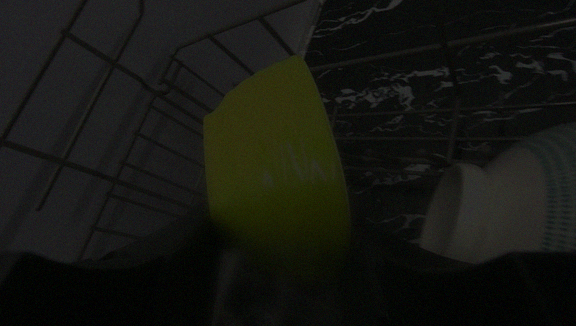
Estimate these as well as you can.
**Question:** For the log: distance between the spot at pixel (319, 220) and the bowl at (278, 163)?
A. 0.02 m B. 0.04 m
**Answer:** A

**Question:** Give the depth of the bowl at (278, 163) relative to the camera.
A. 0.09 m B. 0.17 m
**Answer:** A

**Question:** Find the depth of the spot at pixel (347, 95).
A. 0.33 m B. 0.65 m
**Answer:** A

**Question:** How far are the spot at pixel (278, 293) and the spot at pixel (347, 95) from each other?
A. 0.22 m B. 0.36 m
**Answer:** A

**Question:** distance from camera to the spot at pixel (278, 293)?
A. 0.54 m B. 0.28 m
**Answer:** B

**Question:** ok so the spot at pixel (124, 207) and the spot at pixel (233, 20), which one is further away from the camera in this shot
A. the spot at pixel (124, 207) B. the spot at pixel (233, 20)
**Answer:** B

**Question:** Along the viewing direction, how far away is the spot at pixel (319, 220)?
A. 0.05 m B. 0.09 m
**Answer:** B

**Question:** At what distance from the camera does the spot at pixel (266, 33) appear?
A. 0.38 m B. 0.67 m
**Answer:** A

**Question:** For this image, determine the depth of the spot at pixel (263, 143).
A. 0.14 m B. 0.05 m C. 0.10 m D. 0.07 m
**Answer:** C

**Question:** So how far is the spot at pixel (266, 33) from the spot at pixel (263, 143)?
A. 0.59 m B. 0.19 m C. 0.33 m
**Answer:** C

